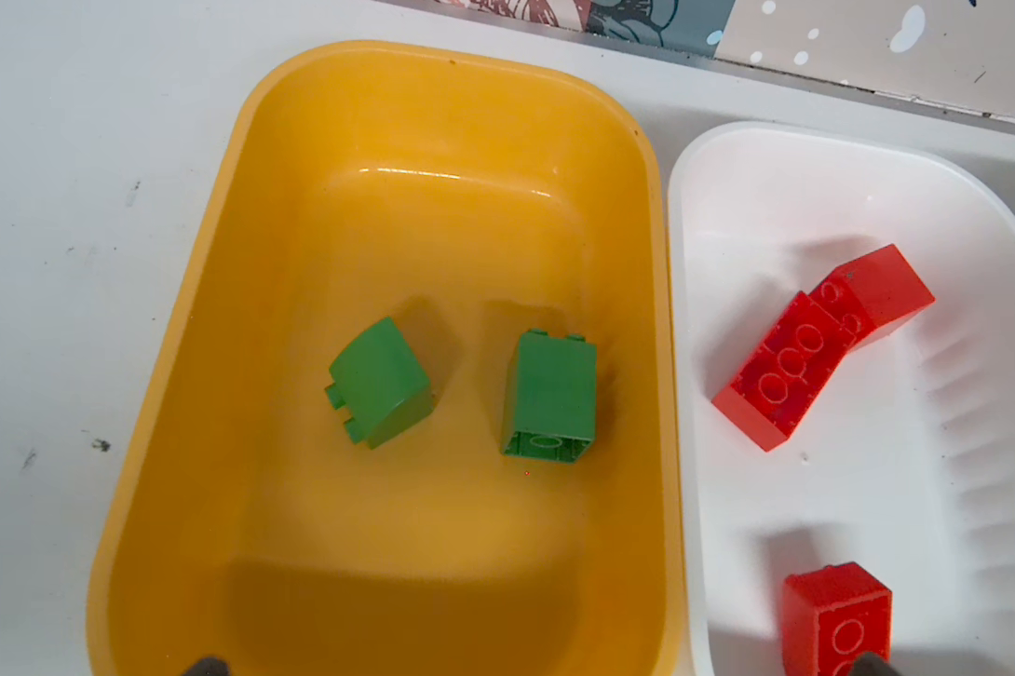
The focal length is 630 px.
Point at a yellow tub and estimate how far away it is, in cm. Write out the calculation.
Pixel: (175, 456)
Edges: (141, 409), (675, 442)
Span in pixels = sqrt((675 - 141)^2 + (442 - 409)^2) = 535 px
Actual span: about 16.3 cm
Distance from the camera = focal length * actual span / span in pixels = 630 * 16.3 / 535 = 19.2 cm
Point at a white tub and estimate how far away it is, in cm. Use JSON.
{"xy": [999, 408], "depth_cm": 26.8}
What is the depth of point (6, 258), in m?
0.267
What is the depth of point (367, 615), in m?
0.228
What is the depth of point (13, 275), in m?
0.264
